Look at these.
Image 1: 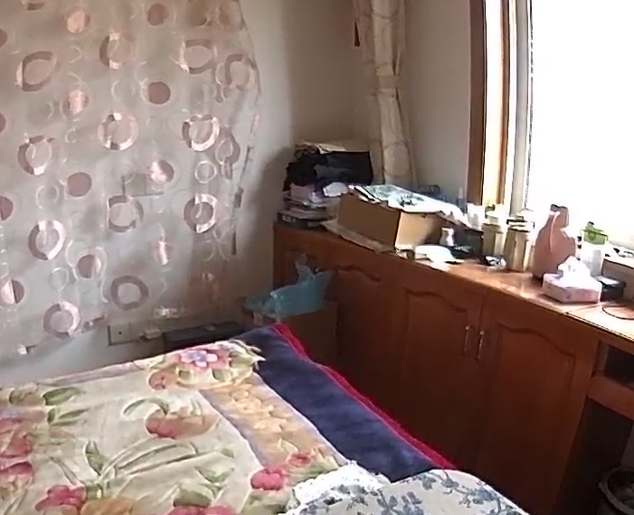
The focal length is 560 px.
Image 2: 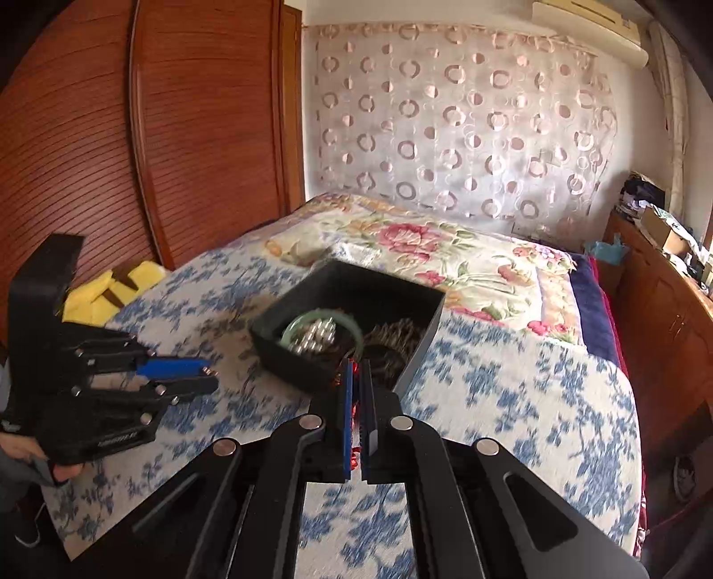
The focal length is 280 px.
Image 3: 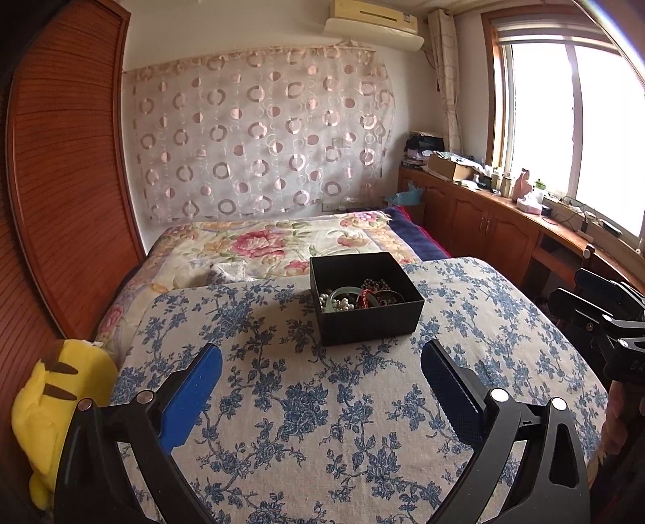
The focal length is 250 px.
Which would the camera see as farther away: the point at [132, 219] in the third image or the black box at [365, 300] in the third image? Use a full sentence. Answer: Of the point at [132, 219] in the third image and the black box at [365, 300] in the third image, the one with the larger depth is the point at [132, 219] in the third image.
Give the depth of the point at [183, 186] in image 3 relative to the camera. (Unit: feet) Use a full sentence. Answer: From the lens, the point at [183, 186] in image 3 is about 5.8 ft away.
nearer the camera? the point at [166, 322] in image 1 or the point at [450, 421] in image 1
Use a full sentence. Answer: Of the point at [166, 322] in image 1 and the point at [450, 421] in image 1, the camera is closer to the point at [450, 421] in image 1.
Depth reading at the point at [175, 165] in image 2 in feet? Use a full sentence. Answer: The point at [175, 165] in image 2 has a depth from the camera of 2.3 ft.
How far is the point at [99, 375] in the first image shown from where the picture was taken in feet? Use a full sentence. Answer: The point at [99, 375] in the first image shown sits 4.4 ft from the camera.
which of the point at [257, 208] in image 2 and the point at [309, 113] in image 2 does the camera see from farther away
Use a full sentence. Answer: Of the point at [257, 208] in image 2 and the point at [309, 113] in image 2, the one with the larger depth is the point at [309, 113] in image 2.
